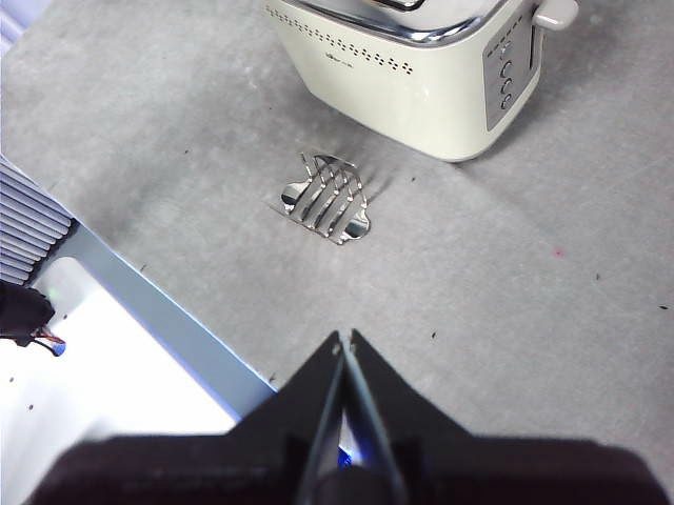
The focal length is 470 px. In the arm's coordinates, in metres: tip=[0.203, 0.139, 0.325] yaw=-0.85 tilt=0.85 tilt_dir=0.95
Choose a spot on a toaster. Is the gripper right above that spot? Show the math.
Toaster: at (436, 74)
Spot straight below the gripper: (436, 443)
Offset right in the image: about 0.029 m
Offset up in the image: about 0.247 m
Image right, in the arm's axes = (cos(yaw), sin(yaw)) = (cos(-0.85), sin(-0.85)) = (0.660, -0.751)
Image up, in the arm's axes = (-sin(yaw), cos(yaw)) = (0.751, 0.660)
Move = offset right * image right + offset up * image up = 0.029 * (0.660, -0.751) + 0.247 * (0.751, 0.660) = (0.205, 0.141) m
New position = tip + move = (0.203, 0.139) + (0.205, 0.141) = (0.408, 0.280) m
Distance to move = sqrt(0.205^2 + 0.141^2) = 0.249 m
Lined up (within 0.02 m)? 0.249 >= 0.02, so no
